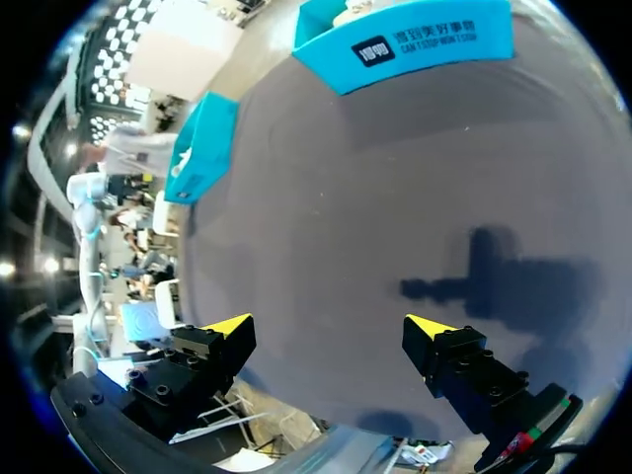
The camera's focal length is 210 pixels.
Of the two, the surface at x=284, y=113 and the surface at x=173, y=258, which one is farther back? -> surface at x=173, y=258
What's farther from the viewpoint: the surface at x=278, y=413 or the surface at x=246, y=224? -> surface at x=278, y=413
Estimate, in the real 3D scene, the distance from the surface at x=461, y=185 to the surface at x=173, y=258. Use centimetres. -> 423.0
